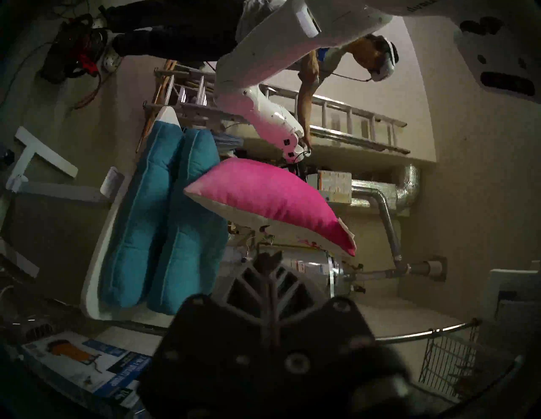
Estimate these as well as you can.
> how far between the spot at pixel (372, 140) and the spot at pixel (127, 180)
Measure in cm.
Close to 222.1 centimeters.
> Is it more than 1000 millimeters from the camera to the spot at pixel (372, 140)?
Yes.
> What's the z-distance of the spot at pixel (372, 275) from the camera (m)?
The depth is 2.297 meters.
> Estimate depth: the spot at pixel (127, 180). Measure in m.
Close to 0.482 meters.
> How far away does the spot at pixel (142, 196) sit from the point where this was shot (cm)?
45.1 centimeters or so.
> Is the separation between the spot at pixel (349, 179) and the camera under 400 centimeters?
Yes.
